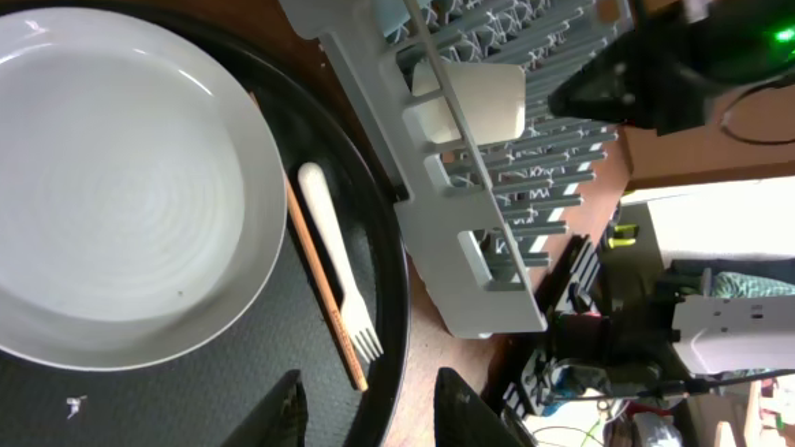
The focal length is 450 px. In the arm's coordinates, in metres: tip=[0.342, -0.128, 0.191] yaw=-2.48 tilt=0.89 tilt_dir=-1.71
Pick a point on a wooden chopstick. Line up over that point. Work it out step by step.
Wooden chopstick: pixel (332, 309)
Spot straight below the gripper: (128, 323)
Gap right in the picture ≈ 0.141 m
Gap up in the picture ≈ 0.004 m
Picture right, in the arm's axes = (cos(yaw), sin(yaw)) = (cos(-2.48), sin(-2.48)) = (-0.789, -0.614)
Picture up, in the arm's axes = (-sin(yaw), cos(yaw)) = (0.614, -0.789)
Move = gap right × picture right + gap up × picture up = 0.141 × (-0.789, -0.614) + 0.004 × (0.614, -0.789) = (-0.109, -0.090) m
New position = tip + move = (0.342, -0.128) + (-0.109, -0.090) = (0.233, -0.218) m
Distance to move = √((-0.109)² + (-0.090)²) = 0.141 m
Lined up to begin with (within 0.02 m)? 0.141 ≥ 0.02, so no
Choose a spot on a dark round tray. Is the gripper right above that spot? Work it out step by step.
Dark round tray: pixel (164, 410)
Spot straight below the gripper: (128, 323)
Gap right in the picture ≈ 0.023 m
Gap up in the picture ≈ -0.051 m
Picture right, in the arm's axes = (cos(yaw), sin(yaw)) = (cos(-2.48), sin(-2.48)) = (-0.789, -0.614)
Picture up, in the arm's axes = (-sin(yaw), cos(yaw)) = (0.614, -0.789)
Move = gap right × picture right + gap up × picture up = 0.023 × (-0.789, -0.614) + (-0.051) × (0.614, -0.789) = (-0.049, 0.026) m
New position = tip + move = (0.342, -0.128) + (-0.049, 0.026) = (0.293, -0.102) m
Distance to move = √((-0.049)² + 0.026²) = 0.055 m
Lined up (within 0.02 m)? 0.055 ≥ 0.02, so no
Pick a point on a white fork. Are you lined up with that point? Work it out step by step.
White fork: pixel (310, 178)
Spot straight below the gripper: (128, 323)
Gap right in the picture ≈ 0.116 m
Gap up in the picture ≈ 0.101 m
Picture right, in the arm's axes = (cos(yaw), sin(yaw)) = (cos(-2.48), sin(-2.48)) = (-0.789, -0.614)
Picture up, in the arm's axes = (-sin(yaw), cos(yaw)) = (0.614, -0.789)
Move = gap right × picture right + gap up × picture up = 0.116 × (-0.789, -0.614) + 0.101 × (0.614, -0.789) = (-0.030, -0.151) m
New position = tip + move = (0.342, -0.128) + (-0.030, -0.151) = (0.312, -0.279) m
Distance to move = √((-0.030)² + (-0.151)²) = 0.154 m
Lined up (within 0.02 m)? 0.154 ≥ 0.02, so no
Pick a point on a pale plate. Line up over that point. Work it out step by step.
Pale plate: pixel (109, 186)
Spot straight below the gripper: (128, 323)
Gap right in the picture ≈ -0.014 m
Gap up in the picture ≈ 0.076 m
Picture right, in the arm's axes = (cos(yaw), sin(yaw)) = (cos(-2.48), sin(-2.48)) = (-0.789, -0.614)
Picture up, in the arm's axes = (-sin(yaw), cos(yaw)) = (0.614, -0.789)
Move = gap right × picture right + gap up × picture up = -0.014 × (-0.789, -0.614) + 0.076 × (0.614, -0.789) = (0.058, -0.051) m
New position = tip + move = (0.342, -0.128) + (0.058, -0.051) = (0.400, -0.179) m
Distance to move = √(0.058² + (-0.051)²) = 0.077 m
Lined up to begin with (within 0.02 m)? 0.077 ≥ 0.02, so no
